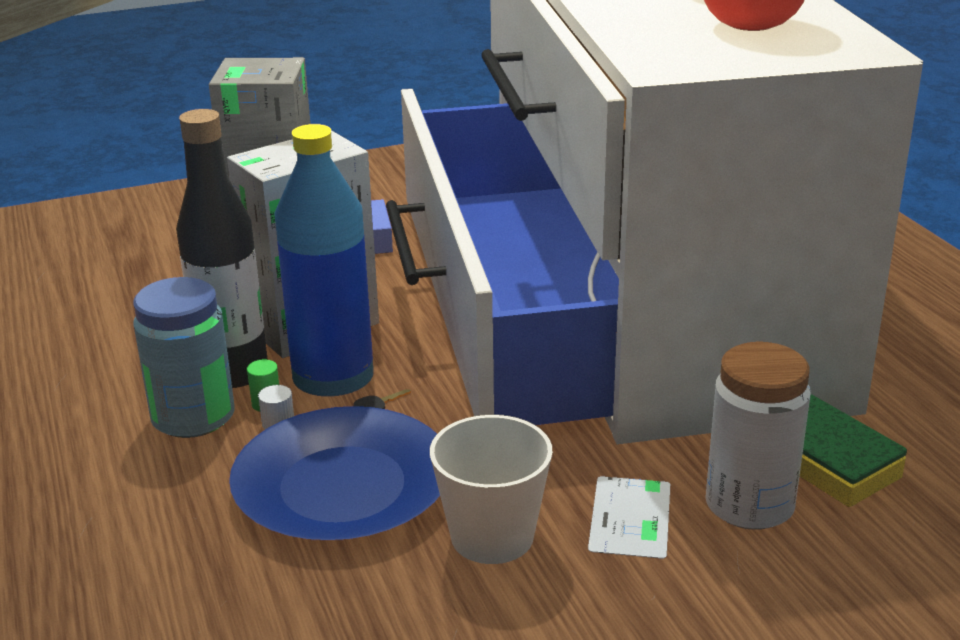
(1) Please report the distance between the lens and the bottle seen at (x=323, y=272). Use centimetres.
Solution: About 100.4 cm.
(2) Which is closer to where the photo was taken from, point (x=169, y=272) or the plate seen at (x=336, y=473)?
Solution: The plate seen at (x=336, y=473).
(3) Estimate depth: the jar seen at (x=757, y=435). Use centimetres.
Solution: About 85.8 cm.
